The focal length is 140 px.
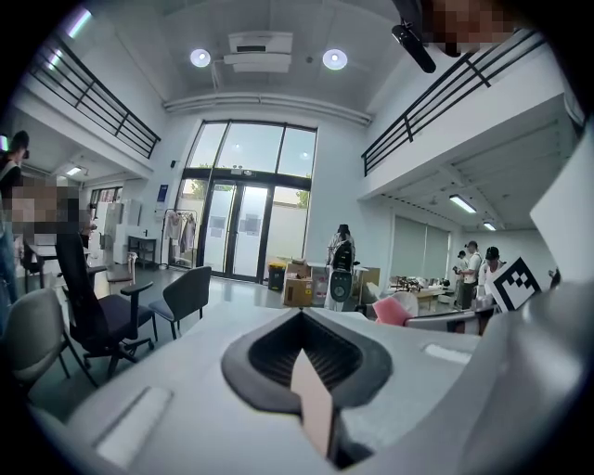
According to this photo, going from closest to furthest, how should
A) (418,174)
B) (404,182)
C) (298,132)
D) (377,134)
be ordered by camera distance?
(418,174) → (404,182) → (377,134) → (298,132)

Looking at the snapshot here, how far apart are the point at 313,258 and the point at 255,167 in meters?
2.597

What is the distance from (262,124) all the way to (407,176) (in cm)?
379.5

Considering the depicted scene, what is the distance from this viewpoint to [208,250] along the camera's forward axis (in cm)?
297.9

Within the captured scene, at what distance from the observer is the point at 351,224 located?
314.9 cm

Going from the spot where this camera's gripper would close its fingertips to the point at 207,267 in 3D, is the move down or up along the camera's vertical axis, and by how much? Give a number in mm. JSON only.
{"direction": "down", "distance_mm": 158}

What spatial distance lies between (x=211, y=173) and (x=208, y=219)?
3.843 ft

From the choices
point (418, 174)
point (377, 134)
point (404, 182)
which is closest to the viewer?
point (418, 174)

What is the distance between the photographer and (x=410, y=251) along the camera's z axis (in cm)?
345.0

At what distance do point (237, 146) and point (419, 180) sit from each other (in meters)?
4.269

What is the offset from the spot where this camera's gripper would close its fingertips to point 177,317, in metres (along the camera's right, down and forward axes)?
(-0.850, 0.485, 0.614)

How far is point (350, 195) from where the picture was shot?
3.158m

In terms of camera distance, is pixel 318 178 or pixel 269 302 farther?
pixel 318 178

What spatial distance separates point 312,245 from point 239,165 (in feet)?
8.646

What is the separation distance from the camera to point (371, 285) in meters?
2.889

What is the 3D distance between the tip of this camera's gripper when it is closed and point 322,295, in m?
2.503

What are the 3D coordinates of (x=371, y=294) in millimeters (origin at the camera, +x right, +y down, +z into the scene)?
(1486, 1104, 2587)

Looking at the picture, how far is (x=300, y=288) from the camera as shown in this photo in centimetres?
227.6

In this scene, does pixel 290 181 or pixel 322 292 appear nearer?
pixel 322 292

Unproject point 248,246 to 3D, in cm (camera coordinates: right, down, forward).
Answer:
(-115.8, 13.1, 311.3)

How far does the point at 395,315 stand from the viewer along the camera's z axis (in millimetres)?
186

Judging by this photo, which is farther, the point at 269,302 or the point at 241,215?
the point at 241,215

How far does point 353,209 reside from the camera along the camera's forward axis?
3.160 meters

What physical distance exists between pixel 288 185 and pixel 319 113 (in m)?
2.212

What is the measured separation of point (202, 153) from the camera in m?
3.010

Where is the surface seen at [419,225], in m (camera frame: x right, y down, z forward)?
(3.646, -0.449, 3.502)

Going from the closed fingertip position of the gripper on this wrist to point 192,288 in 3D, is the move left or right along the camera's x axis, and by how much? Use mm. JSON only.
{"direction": "left", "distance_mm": 775}
